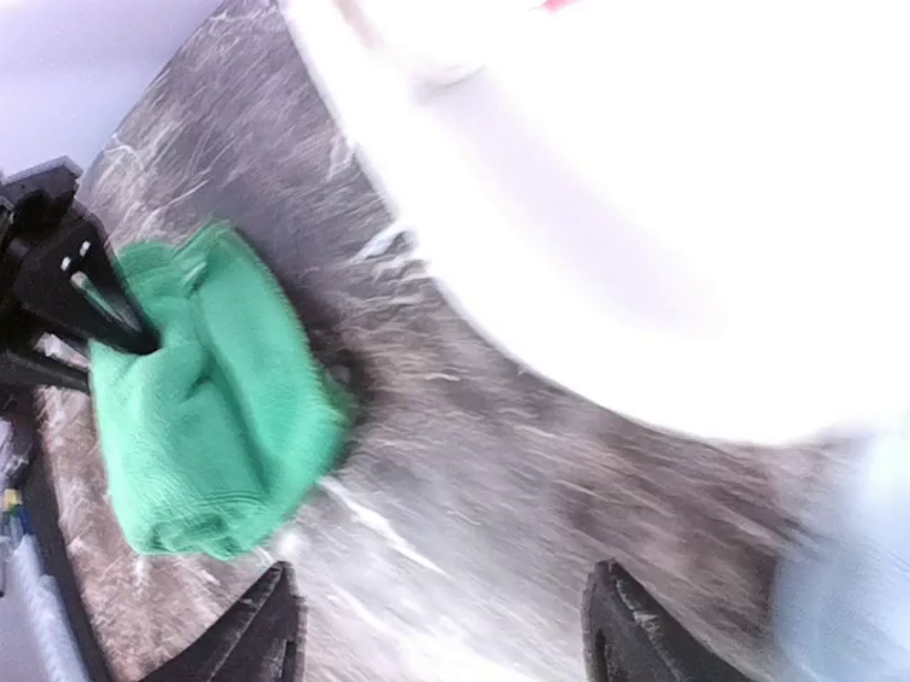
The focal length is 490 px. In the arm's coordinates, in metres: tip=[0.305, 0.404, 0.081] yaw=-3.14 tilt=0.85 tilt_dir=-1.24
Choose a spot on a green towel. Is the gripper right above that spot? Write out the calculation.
Green towel: at (222, 425)
Going straight down, the gripper lands at: (510, 561)
Gap right in the picture: about -0.107 m
Gap up in the picture: about 0.047 m
Picture right, in the arm's axes = (cos(yaw), sin(yaw)) = (cos(-3.14), sin(-3.14)) = (-1.000, -0.002)
Picture up, in the arm's axes = (-sin(yaw), cos(yaw)) = (0.002, -1.000)
Move = gap right * picture right + gap up * picture up = -0.107 * (-1.000, -0.002) + 0.047 * (0.002, -1.000) = (0.107, -0.047) m
Goal = tip + move = (0.305, 0.404) + (0.107, -0.047) = (0.412, 0.357) m
Distance to move = sqrt(0.107^2 + (-0.047)^2) = 0.117 m
Lined up (within 0.02 m)? 0.117 >= 0.02, so no
